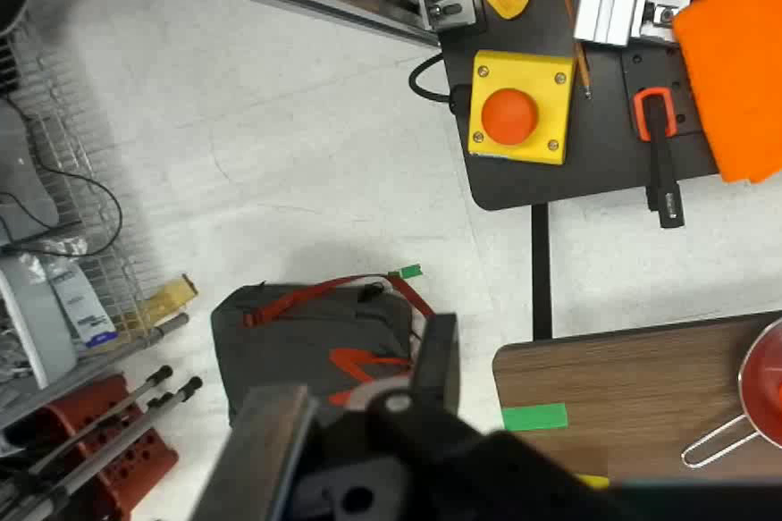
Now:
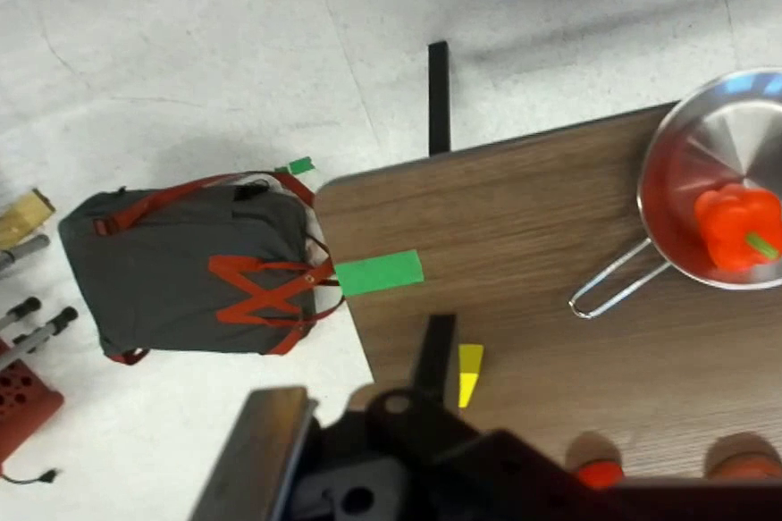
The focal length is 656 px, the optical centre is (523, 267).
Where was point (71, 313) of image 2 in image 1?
[197, 382]
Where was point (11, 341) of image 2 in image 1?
[145, 404]
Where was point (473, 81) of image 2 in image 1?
[565, 211]
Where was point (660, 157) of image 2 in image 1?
[756, 357]
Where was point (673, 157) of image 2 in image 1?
[766, 357]
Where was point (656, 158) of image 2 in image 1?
[753, 357]
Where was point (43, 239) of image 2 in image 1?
[184, 317]
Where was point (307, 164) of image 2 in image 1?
[416, 270]
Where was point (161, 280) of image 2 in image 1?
[288, 364]
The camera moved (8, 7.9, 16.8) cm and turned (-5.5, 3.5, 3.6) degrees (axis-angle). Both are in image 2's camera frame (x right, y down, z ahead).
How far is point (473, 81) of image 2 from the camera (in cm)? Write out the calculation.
Match in image 1: (565, 211)
Lens distortion: small
With the camera's turn undone = (565, 211) rotated by (5.5, -3.5, -3.6) degrees = (520, 146)
Disparity in y = 146 - 81 = 65 px
Pixels from centre = 146 - 267 = -121 px
Depth = (focal length * move down - pixels from centre * move ahead) / disparity = (656 * 7.9 - (-121) * 16.8) / 65 = (5182.4 - (-2032.8)) / 65 = 7215.2 / 65 = 111.0 cm
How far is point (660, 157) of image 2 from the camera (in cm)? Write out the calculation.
Match in image 1: (756, 357)
Lens distortion: small
With the camera's turn undone = (756, 357) rotated by (5.5, -3.5, -3.6) degrees = (713, 279)
Disparity in y = 279 - 157 = 122 px
Pixels from centre = 279 - 267 = 12 px
Depth = (focal length * move down - pixels from centre * move ahead) / disparity = (656 * 7.9 - 12 * 16.8) / 122 = (5182.4 - 201.6) / 122 = 4980.8 / 122 = 40.8 cm
